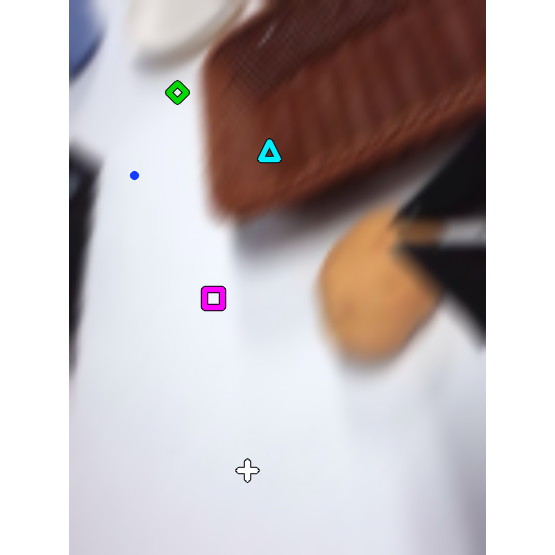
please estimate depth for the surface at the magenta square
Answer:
That's 46.5 centimeters.
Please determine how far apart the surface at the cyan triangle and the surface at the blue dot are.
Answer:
Close to 19.0 centimeters.
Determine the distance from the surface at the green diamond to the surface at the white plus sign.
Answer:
They're about 40.2 centimeters apart.
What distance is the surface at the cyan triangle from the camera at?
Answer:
The surface at the cyan triangle sits about 46.7 centimeters away.
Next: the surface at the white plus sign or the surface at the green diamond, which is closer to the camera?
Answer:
Looks like the surface at the white plus sign.
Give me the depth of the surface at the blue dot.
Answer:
Around 59.6 centimeters.
